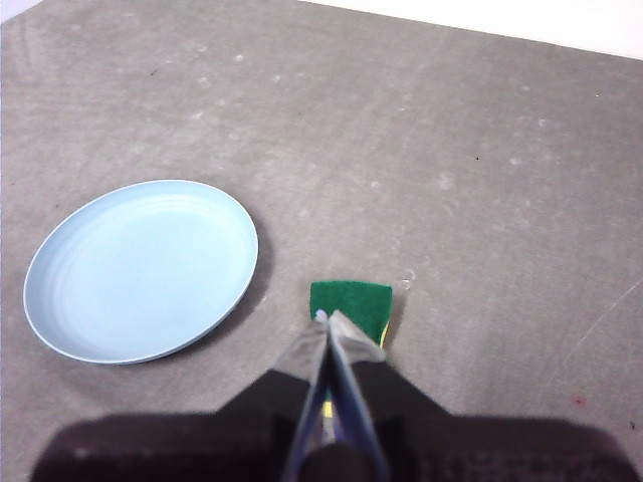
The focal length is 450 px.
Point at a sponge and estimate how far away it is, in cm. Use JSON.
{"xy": [365, 301], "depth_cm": 35.9}
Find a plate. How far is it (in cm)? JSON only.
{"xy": [146, 268], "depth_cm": 42.5}
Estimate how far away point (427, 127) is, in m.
0.552
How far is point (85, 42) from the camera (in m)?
0.708
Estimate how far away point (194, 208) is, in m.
0.467
